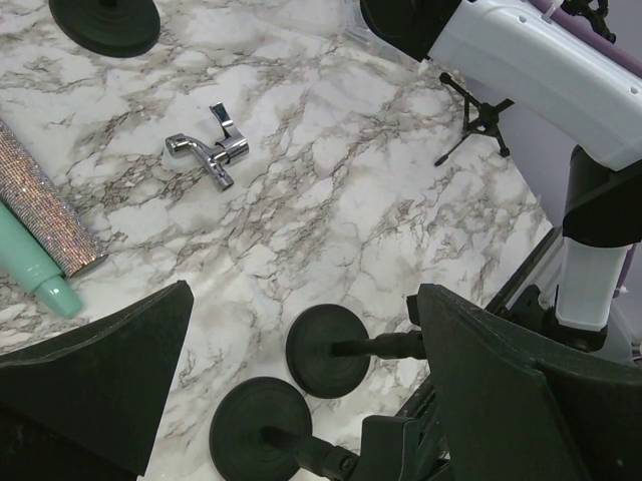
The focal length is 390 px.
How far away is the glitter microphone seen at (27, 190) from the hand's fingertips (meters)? 0.321 m
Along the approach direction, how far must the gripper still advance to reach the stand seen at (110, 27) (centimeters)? 38.0 cm
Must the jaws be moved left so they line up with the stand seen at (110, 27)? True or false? true
